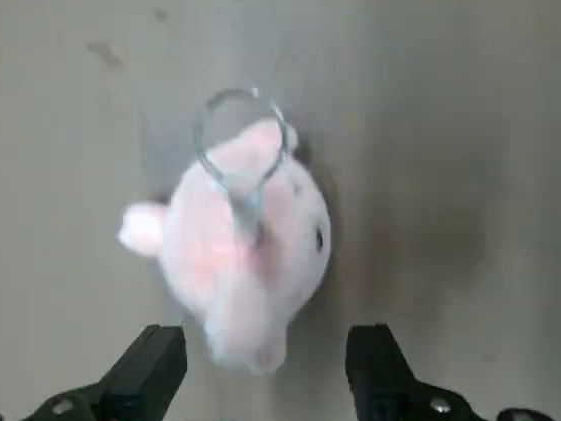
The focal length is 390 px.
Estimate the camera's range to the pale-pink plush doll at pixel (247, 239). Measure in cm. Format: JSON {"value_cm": 13.5}
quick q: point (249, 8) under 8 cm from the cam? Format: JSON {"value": false}
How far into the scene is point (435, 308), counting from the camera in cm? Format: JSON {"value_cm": 20.5}
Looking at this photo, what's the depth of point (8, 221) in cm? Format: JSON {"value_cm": 22.4}
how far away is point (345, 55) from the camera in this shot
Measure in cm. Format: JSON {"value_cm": 19.5}
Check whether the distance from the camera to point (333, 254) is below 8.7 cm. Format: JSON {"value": false}
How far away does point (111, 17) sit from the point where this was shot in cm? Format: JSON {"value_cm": 20.6}
